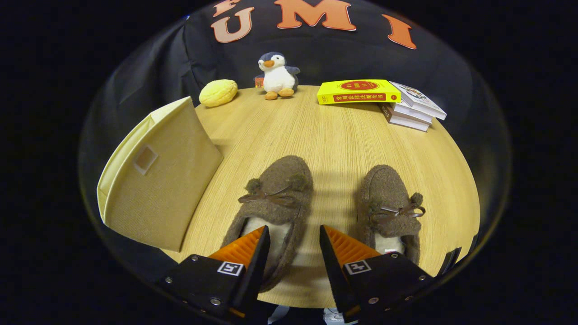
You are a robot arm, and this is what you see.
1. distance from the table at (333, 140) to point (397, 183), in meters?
approx 0.191 meters
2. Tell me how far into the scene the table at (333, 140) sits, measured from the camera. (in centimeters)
32.1 centimeters, roughly.
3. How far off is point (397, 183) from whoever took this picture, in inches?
It's roughly 6.5 inches from the lens.
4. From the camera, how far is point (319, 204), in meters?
Its depth is about 0.231 meters.
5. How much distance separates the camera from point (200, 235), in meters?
0.200 meters from the camera.
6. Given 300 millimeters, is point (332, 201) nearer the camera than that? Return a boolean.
true
